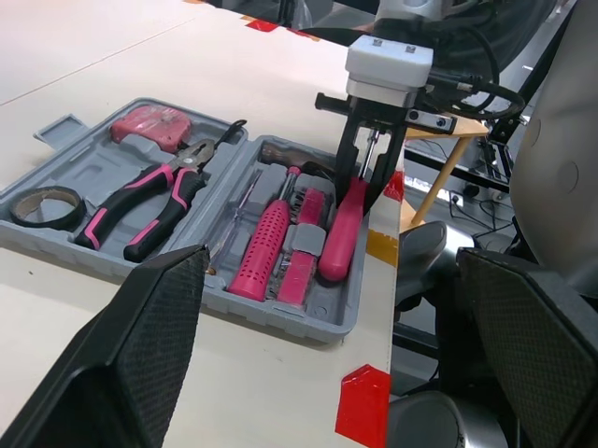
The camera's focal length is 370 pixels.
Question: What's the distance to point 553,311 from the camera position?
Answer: 6.7 cm

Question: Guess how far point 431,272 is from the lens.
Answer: 41.8 cm

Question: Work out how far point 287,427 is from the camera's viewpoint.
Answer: 19.5 cm

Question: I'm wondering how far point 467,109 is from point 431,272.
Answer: 19.3 cm

